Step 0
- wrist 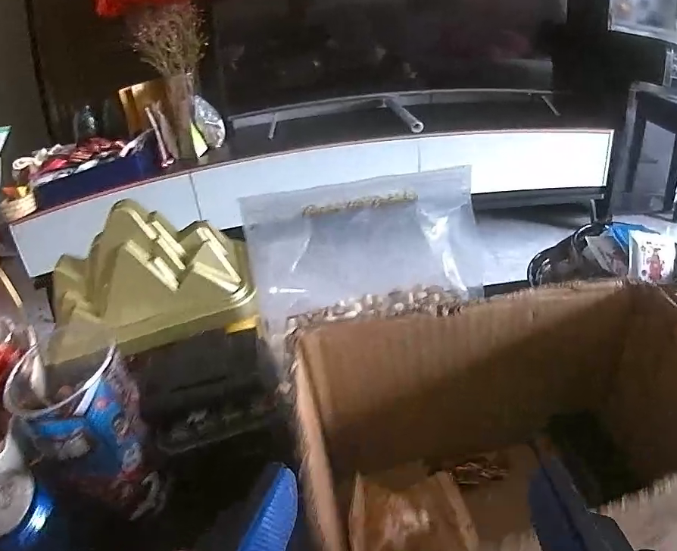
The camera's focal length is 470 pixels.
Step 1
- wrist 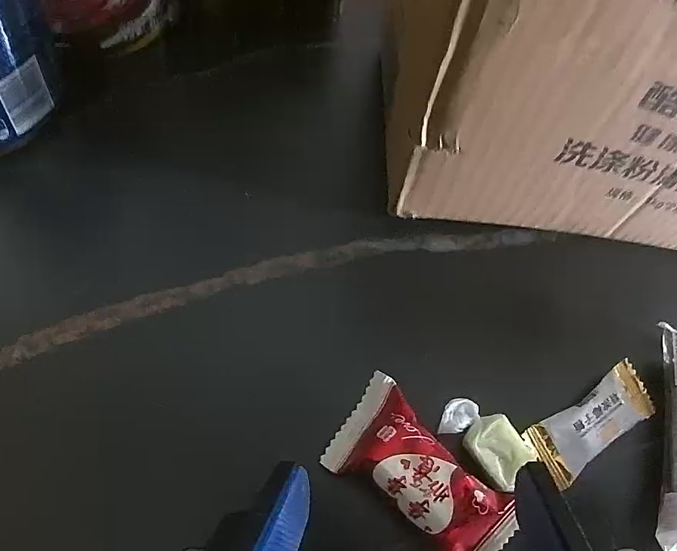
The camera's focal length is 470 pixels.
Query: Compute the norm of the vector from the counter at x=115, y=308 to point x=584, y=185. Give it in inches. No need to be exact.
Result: 7
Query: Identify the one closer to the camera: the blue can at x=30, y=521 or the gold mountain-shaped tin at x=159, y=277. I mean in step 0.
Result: blue can
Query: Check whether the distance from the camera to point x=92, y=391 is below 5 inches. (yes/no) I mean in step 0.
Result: No.
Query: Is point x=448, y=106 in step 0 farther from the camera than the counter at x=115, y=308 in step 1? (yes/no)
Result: Yes.
